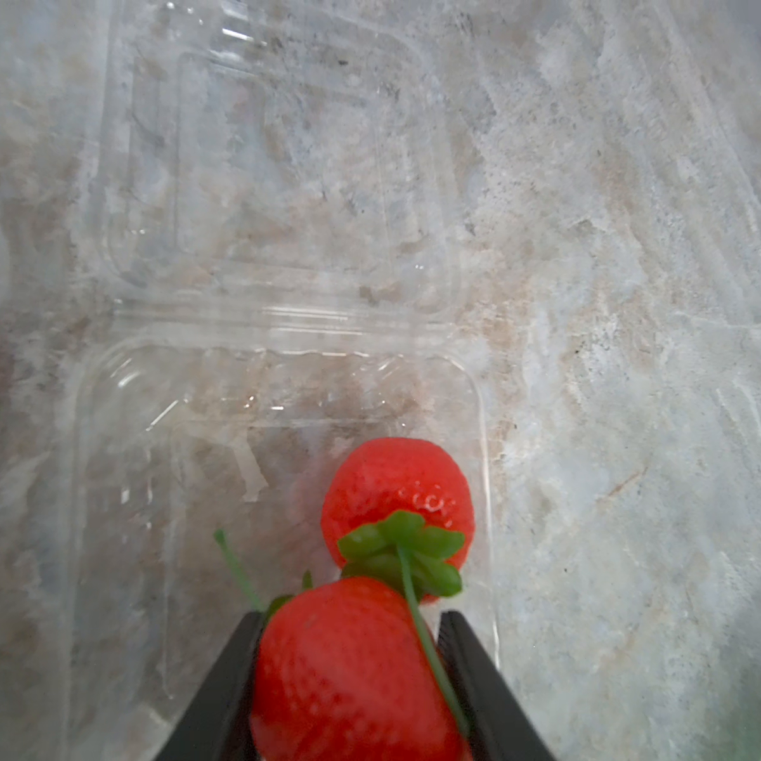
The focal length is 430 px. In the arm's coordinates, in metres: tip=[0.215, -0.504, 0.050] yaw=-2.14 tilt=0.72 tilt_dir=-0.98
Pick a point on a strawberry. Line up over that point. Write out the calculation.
Strawberry: at (347, 685)
Going straight down, the gripper lands at: (352, 628)
Gap right in the image ~ -0.009 m
Gap up in the image ~ -0.001 m
Image right, in the arm's axes = (cos(yaw), sin(yaw)) = (cos(-2.14), sin(-2.14)) = (-0.539, -0.842)
Image up, in the arm's axes = (-sin(yaw), cos(yaw)) = (0.842, -0.539)
Move = gap right * image right + gap up * image up = -0.009 * (-0.539, -0.842) + (-0.001) * (0.842, -0.539) = (0.004, 0.008) m
Goal = tip + move = (0.215, -0.504) + (0.004, 0.008) = (0.219, -0.496) m
Length of the move = sqrt(0.004**2 + 0.008**2) = 0.009 m
Lined up already (within 0.02 m)? 0.009 < 0.02, so yes
